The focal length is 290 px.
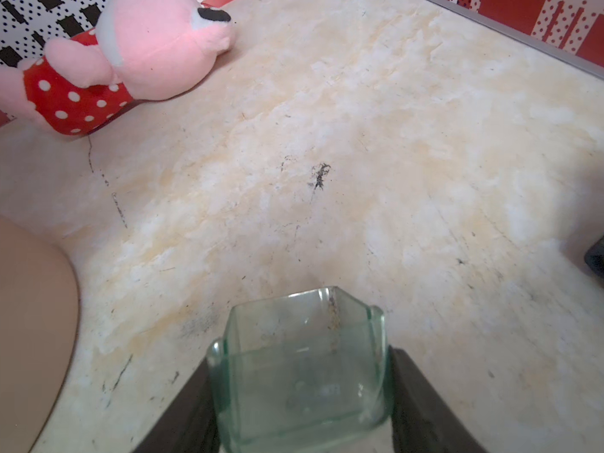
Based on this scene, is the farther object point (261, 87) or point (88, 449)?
point (261, 87)

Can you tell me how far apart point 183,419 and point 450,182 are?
0.191 metres

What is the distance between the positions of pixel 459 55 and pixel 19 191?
16.76 inches

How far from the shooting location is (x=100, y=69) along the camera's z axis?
0.233m

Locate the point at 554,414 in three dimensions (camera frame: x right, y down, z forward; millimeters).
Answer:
(113, 78, 130)

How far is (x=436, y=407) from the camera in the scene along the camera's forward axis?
0.226 ft

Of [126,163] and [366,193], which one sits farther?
[126,163]

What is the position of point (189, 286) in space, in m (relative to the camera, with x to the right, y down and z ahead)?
(-0.076, 0.037, 0.194)

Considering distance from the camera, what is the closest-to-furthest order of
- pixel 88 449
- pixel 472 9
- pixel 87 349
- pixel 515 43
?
pixel 88 449 → pixel 87 349 → pixel 515 43 → pixel 472 9

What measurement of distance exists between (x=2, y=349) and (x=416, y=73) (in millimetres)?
328

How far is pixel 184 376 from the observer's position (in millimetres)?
169

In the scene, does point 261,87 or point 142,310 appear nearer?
point 142,310

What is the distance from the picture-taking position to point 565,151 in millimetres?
185

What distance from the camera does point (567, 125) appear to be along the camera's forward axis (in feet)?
0.636

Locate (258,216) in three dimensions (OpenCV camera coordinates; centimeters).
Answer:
(-3.2, -0.7, 20.9)

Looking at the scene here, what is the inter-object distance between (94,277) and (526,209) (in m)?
0.296

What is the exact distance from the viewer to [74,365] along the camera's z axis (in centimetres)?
18.4

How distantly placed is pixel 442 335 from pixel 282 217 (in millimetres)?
118

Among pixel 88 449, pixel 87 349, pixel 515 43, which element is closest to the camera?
pixel 88 449

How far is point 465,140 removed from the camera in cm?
20.5

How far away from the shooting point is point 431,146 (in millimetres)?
208

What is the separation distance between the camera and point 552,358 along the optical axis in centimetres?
13.9

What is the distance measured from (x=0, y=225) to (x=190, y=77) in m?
0.182
